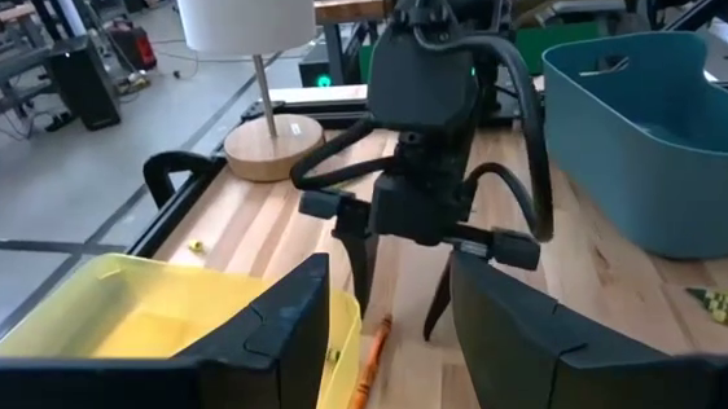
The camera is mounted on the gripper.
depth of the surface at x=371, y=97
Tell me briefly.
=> About 0.24 metres from the camera.
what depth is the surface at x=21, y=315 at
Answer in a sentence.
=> That's 1.62 metres.
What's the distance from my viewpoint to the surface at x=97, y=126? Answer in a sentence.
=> I'd estimate 3.09 metres.
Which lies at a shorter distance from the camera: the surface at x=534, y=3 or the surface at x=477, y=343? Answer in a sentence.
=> The surface at x=477, y=343 is closer.
